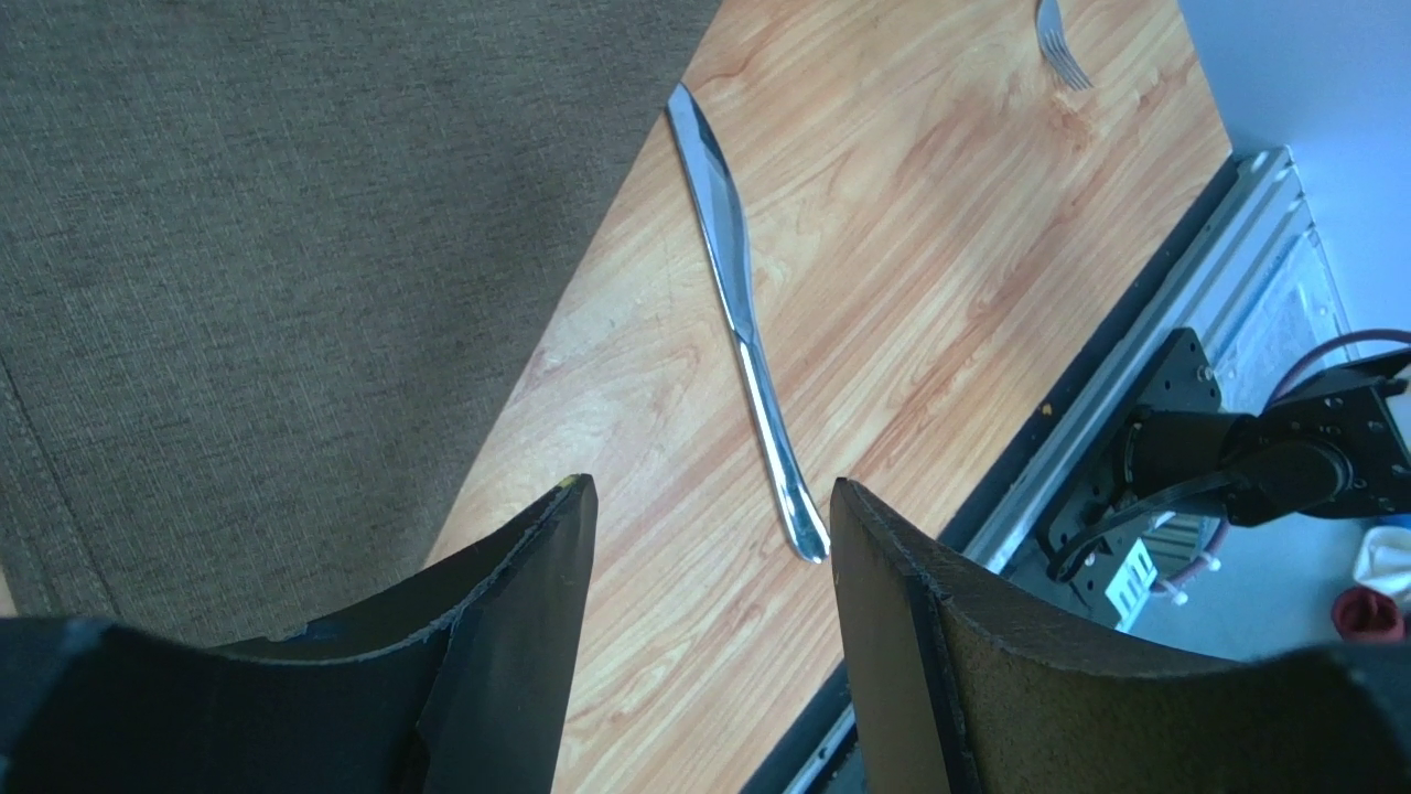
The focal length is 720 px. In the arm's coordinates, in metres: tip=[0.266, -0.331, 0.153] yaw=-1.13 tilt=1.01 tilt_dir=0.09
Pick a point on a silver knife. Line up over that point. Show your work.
Silver knife: pixel (736, 315)
Spot straight below the gripper: (537, 465)
Gap right in the image ≈ 0.087 m
Gap up in the image ≈ 0.064 m
Image right, in the arm's axes = (cos(yaw), sin(yaw)) = (cos(-1.13), sin(-1.13)) = (0.427, -0.904)
Image up, in the arm's axes = (-sin(yaw), cos(yaw)) = (0.904, 0.427)
Move = gap right × image right + gap up × image up = 0.087 × (0.427, -0.904) + 0.064 × (0.904, 0.427) = (0.095, -0.051) m
Goal = tip + move = (0.266, -0.331) + (0.095, -0.051) = (0.361, -0.382) m
Length of the move = √(0.095² + (-0.051)²) = 0.108 m
Lined up before moving (within 0.02 m)? 0.108 ≥ 0.02, so no
